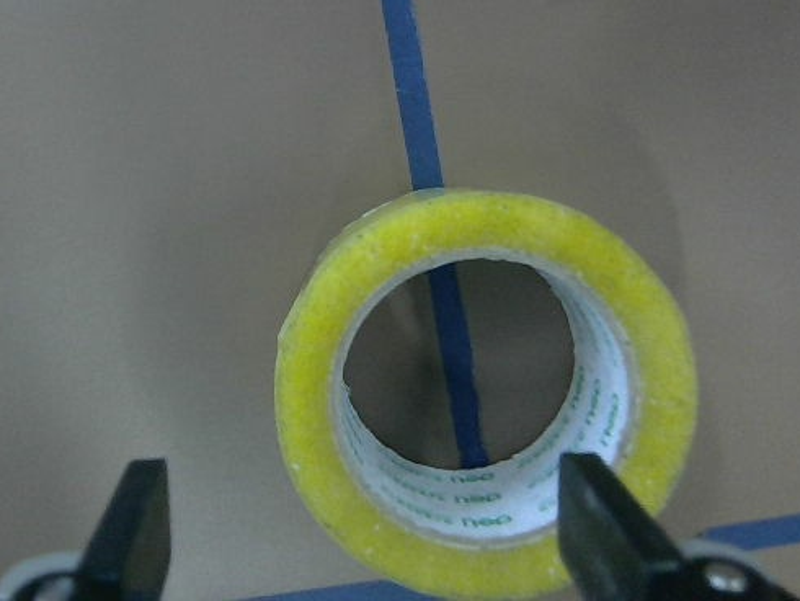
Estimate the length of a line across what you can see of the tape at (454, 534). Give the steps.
Real size: about 11.2 cm
Edges: (276, 394), (694, 394)
Size in pixels = 694 - 276 = 418 px
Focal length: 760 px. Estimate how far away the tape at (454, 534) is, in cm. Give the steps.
Distance = focal length * real size / size in pixels = 760 * 11.2 / 418 = 20.4 cm
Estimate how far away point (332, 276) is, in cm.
20.5
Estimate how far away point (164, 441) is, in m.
0.261
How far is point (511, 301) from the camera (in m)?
0.250
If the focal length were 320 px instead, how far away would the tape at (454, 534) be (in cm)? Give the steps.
Distance = focal length * real size / size in pixels = 320 * 11.2 / 418 = 8.6 cm
